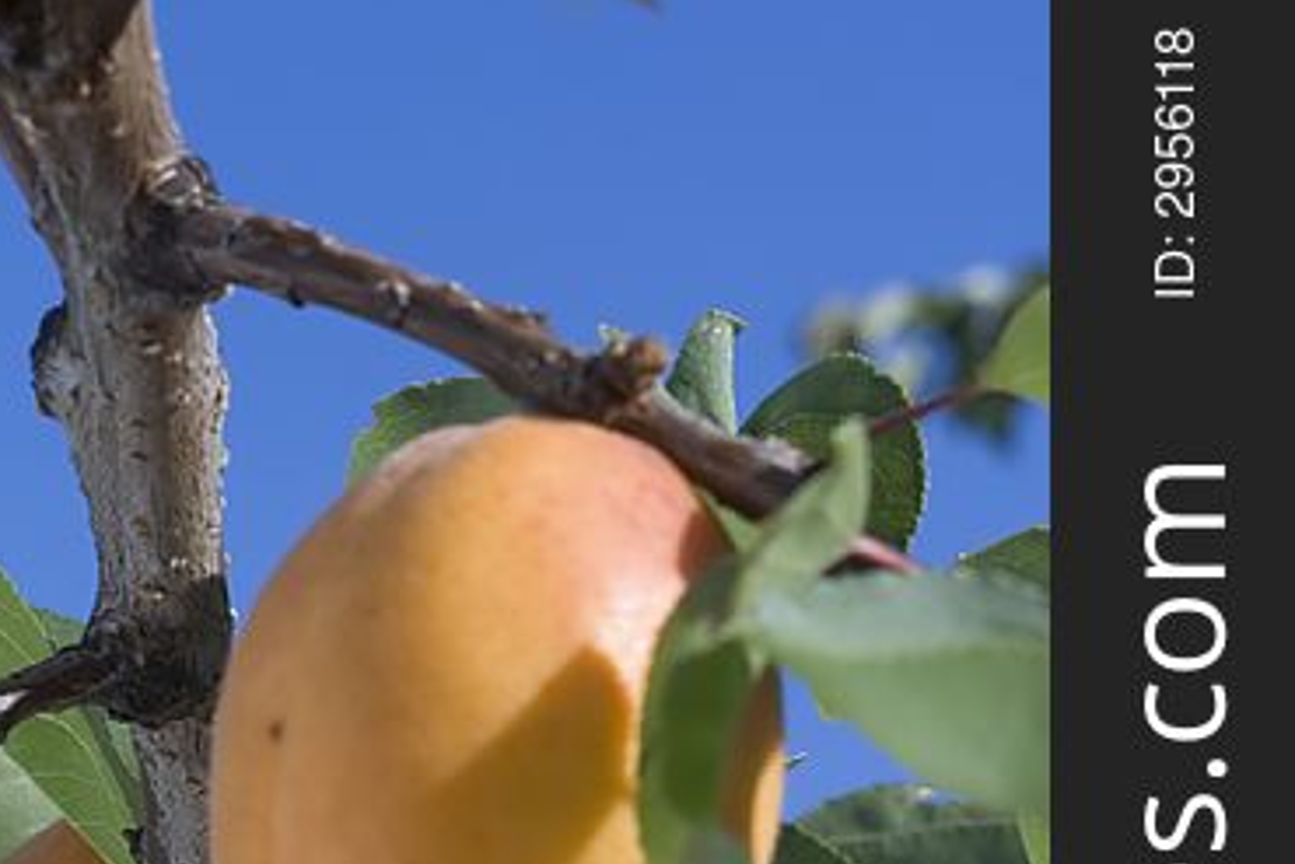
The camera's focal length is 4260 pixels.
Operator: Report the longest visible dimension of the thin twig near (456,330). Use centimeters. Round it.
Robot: 7 centimeters
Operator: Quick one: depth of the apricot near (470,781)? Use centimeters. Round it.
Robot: 31 centimeters
